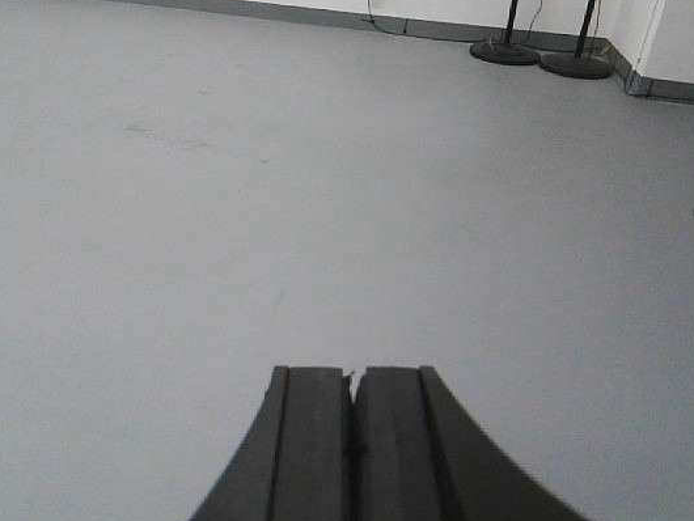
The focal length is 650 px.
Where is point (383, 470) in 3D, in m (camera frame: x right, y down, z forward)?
(0.006, 0.038, 0.120)

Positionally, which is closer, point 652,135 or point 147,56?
point 652,135

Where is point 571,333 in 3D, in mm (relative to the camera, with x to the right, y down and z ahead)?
(541, 175, 1569)

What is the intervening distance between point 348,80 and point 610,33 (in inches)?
68.78

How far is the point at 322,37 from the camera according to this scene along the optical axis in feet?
12.298

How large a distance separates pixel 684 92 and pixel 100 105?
2.734 m

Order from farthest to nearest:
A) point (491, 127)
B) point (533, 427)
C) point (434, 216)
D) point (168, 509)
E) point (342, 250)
point (491, 127)
point (434, 216)
point (342, 250)
point (533, 427)
point (168, 509)

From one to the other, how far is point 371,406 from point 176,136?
2.381 meters

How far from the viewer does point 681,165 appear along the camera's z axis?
2.506m

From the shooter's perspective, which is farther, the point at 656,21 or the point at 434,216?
the point at 656,21

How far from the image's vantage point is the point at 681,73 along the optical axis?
10.333ft

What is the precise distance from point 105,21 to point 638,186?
9.734 ft

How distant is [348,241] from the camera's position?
6.066ft

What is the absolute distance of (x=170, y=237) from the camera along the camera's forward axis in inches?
70.63

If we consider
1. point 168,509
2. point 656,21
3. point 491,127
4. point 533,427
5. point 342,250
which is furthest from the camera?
point 656,21

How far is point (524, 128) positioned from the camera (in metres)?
2.723

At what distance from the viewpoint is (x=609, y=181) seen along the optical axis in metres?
2.329

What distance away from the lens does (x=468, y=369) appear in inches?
56.30

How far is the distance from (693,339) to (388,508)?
67.00 inches

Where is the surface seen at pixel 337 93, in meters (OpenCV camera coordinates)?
(-0.048, -0.765, 2.930)

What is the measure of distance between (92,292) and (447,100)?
1.954m

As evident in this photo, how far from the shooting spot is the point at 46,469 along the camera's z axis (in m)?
1.142
